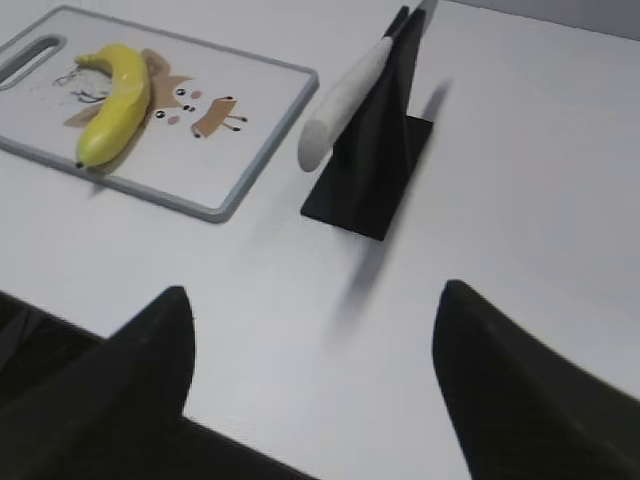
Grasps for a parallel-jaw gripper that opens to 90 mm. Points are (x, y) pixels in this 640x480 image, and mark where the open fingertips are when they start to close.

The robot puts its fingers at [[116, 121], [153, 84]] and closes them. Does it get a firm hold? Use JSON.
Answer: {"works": false, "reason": "too_narrow"}

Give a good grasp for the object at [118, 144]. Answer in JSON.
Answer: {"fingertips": [[106, 93], [163, 81]]}

